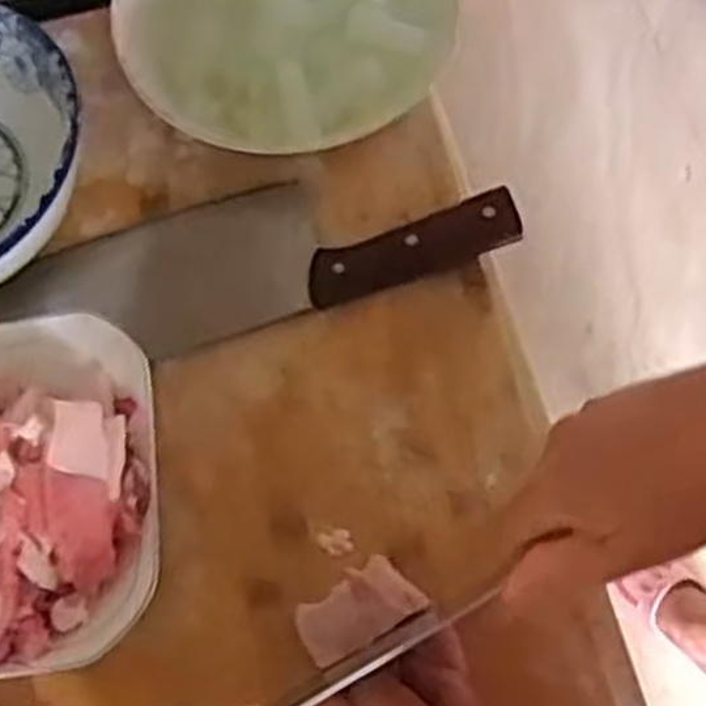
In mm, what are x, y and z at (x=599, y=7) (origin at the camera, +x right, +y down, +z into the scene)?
(396, -546, 1649)

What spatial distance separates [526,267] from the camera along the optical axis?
4.666 ft

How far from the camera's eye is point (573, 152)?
154.2 centimetres

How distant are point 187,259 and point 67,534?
17.5cm

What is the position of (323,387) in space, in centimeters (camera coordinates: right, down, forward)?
(-1.5, 2.0, 54.8)

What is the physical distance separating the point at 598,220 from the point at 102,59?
3.212 ft

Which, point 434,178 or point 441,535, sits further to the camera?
point 434,178

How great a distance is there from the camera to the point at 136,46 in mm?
600

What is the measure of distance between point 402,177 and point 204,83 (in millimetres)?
121

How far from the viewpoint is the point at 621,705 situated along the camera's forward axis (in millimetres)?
478

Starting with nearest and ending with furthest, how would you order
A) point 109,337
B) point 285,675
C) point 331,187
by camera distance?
1. point 285,675
2. point 109,337
3. point 331,187

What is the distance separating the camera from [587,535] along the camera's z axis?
0.38 meters

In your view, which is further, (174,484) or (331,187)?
(331,187)

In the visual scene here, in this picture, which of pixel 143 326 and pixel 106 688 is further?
pixel 143 326

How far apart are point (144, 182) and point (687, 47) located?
1.26 m

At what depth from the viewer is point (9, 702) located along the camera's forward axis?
0.49 metres

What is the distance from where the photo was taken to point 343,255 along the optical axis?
556 mm

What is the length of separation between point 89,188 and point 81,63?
93mm

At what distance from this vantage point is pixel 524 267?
4.664 feet

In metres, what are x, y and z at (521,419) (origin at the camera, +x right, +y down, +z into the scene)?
(0.089, 0.035, 0.527)

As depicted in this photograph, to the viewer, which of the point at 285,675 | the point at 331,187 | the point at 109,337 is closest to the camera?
the point at 285,675

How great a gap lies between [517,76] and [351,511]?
1.21 metres

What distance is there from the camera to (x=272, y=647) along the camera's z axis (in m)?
0.49
